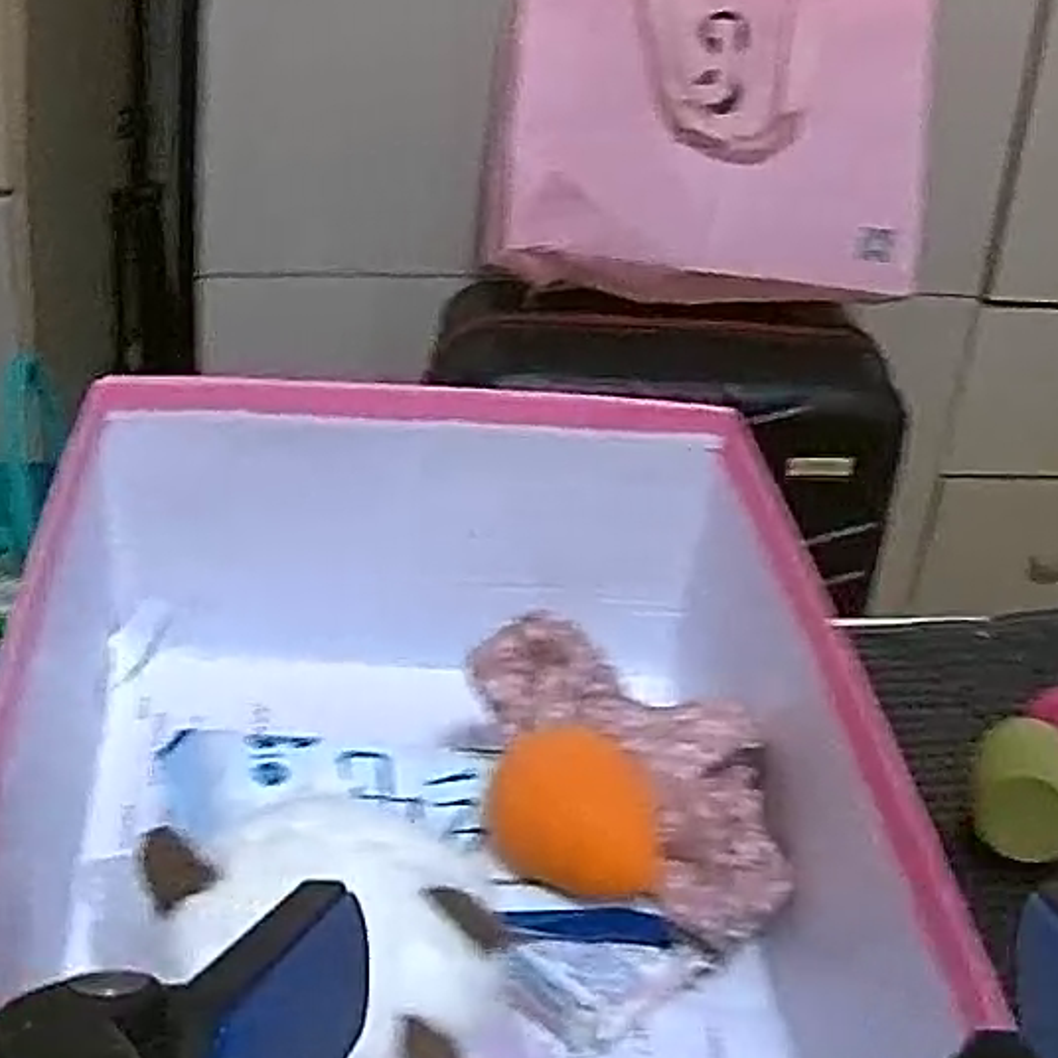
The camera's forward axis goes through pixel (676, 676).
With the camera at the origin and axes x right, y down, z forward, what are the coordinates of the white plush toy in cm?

(-4.7, 7.3, 28.0)

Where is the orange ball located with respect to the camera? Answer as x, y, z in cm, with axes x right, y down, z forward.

(-2.7, 5.9, 35.9)

